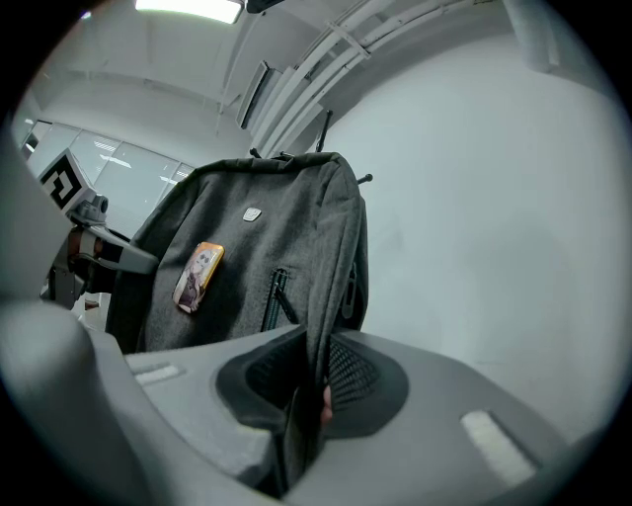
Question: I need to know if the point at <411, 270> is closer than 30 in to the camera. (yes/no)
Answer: yes

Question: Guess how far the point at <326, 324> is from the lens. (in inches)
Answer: 3.6 in

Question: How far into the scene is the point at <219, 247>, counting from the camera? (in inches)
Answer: 5.5 in

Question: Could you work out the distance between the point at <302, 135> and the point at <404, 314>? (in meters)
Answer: 2.162 m

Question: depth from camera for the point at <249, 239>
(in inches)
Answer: 5.9 in

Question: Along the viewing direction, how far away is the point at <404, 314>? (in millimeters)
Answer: 340 mm

